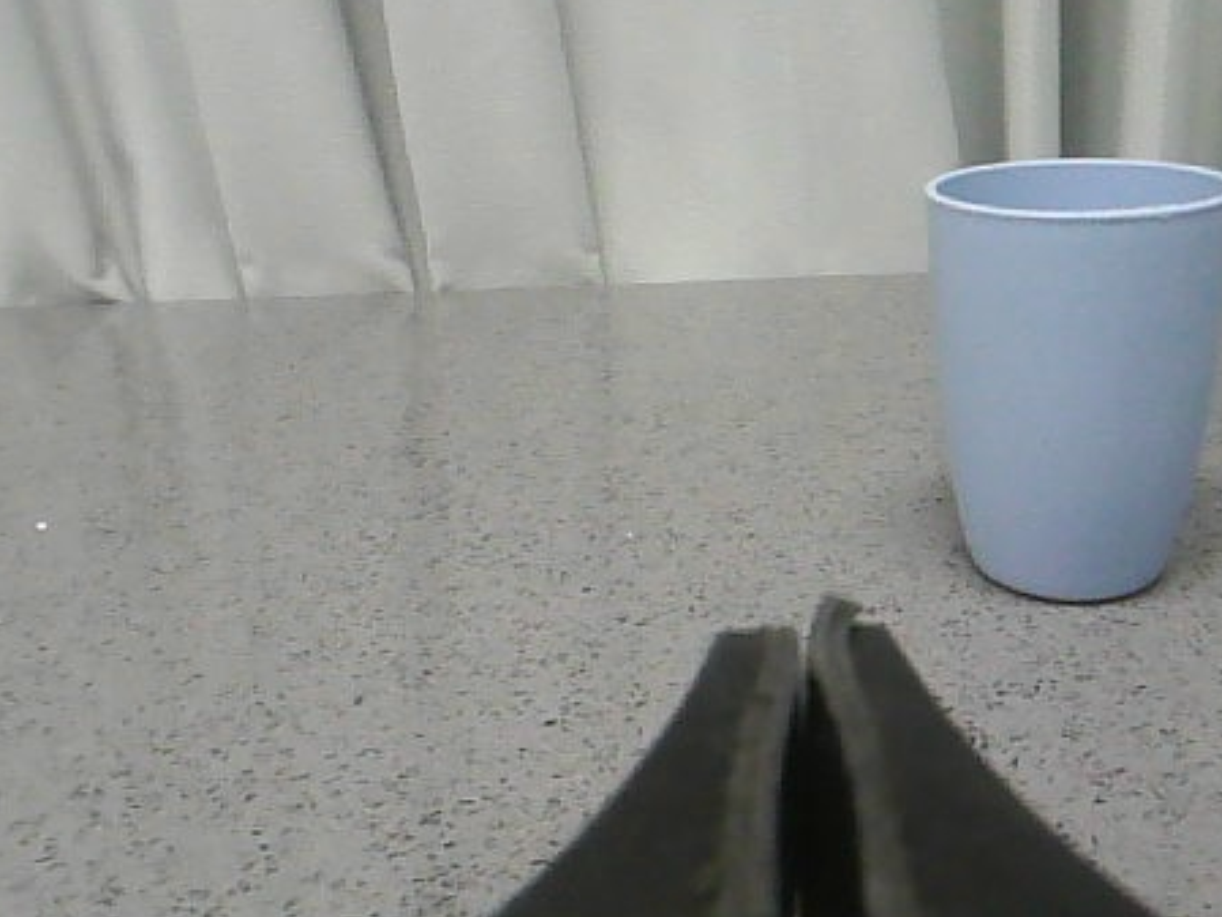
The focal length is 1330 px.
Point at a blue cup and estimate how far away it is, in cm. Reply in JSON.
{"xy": [1079, 273], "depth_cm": 30.5}
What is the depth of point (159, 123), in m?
0.660
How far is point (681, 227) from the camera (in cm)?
69.1
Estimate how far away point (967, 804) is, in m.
0.086
